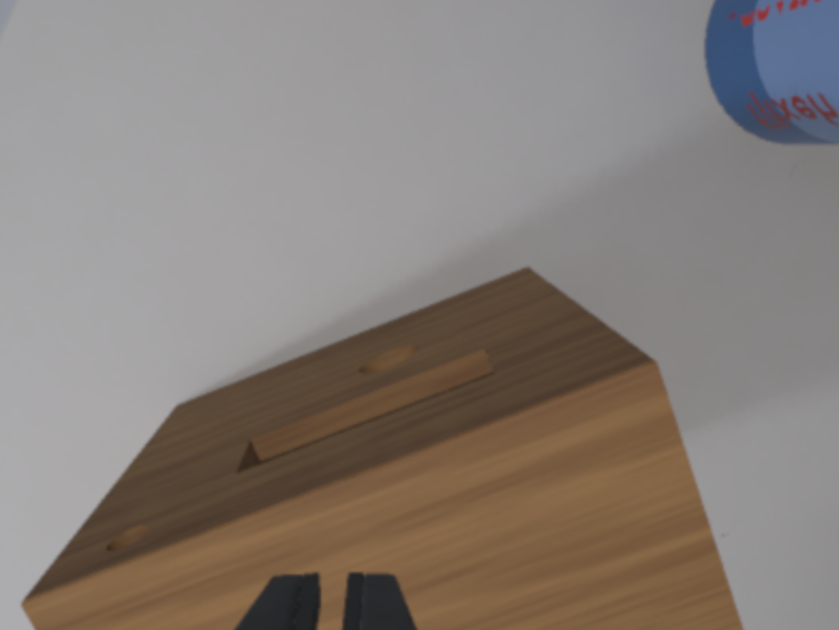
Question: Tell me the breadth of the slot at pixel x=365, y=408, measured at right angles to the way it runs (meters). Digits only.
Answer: 0.023

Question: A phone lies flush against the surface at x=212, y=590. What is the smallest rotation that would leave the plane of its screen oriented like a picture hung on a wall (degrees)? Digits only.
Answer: 90

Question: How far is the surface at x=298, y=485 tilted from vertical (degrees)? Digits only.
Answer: 1

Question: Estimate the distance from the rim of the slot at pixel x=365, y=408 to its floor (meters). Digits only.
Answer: 0.006

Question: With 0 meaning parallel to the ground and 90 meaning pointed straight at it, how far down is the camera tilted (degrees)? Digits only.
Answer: 78

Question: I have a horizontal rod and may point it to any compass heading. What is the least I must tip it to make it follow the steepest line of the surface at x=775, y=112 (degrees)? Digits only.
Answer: 90

